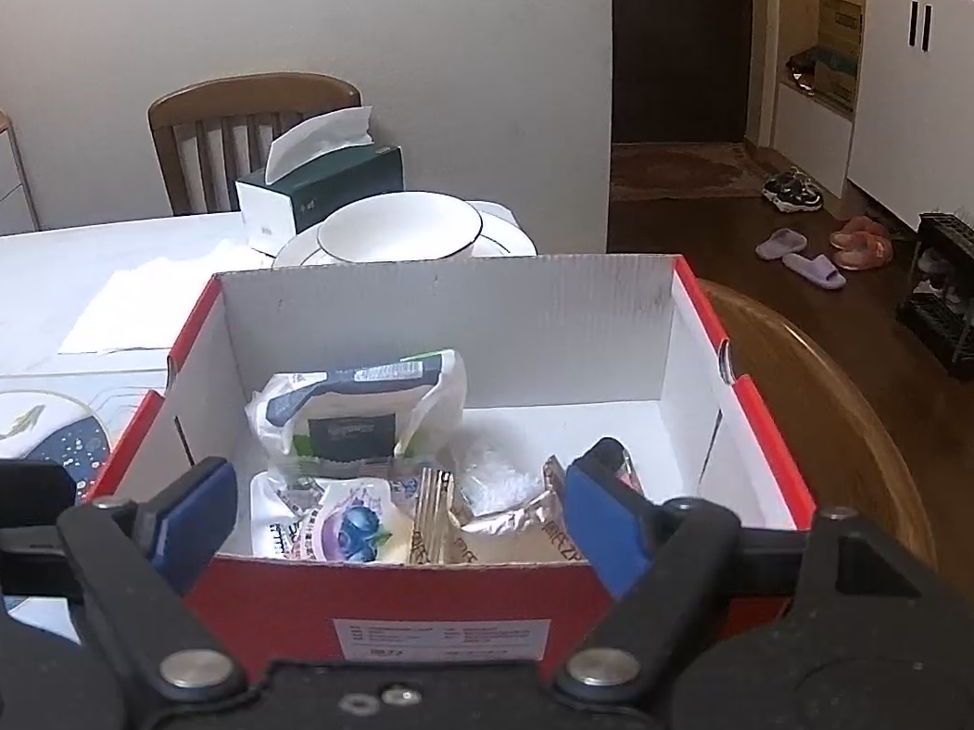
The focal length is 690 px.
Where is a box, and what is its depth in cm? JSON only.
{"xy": [276, 213], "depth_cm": 62.4}
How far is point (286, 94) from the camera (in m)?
1.269
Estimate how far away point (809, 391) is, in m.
0.396
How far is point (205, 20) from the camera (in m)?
1.253
